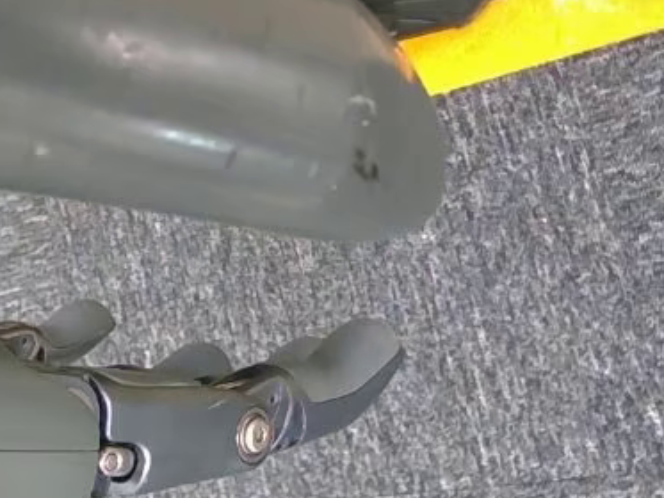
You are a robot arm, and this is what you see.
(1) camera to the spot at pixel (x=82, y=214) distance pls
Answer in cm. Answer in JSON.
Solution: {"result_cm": 74.1}
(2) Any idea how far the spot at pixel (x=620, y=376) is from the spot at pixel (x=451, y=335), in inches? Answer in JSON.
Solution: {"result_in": 4.7}
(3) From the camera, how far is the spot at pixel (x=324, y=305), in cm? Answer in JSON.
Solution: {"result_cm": 67.7}
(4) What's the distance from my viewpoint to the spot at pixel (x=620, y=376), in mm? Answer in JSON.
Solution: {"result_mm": 620}
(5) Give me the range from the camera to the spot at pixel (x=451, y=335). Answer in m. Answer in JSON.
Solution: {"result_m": 0.651}
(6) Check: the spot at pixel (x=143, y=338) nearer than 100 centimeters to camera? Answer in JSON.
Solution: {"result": true}
